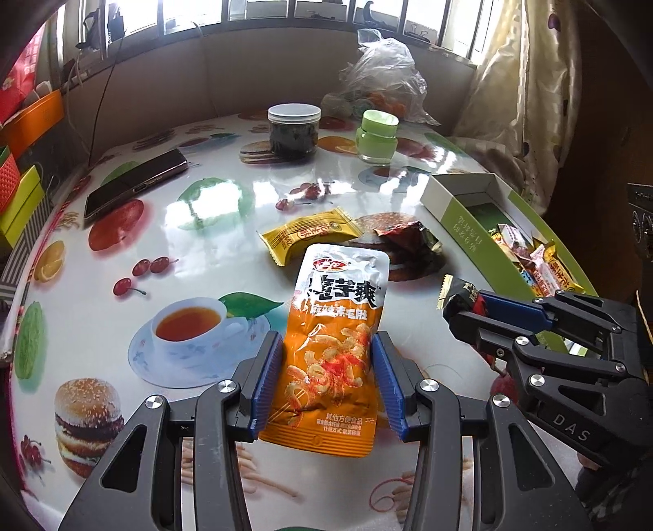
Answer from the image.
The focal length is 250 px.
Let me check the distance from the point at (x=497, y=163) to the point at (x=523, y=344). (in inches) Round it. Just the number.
27
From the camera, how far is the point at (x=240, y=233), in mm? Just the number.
211
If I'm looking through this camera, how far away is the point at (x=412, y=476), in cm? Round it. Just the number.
11
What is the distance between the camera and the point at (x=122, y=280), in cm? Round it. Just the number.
17
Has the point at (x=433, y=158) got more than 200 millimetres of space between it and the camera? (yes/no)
yes
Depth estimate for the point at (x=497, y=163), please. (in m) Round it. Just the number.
0.53
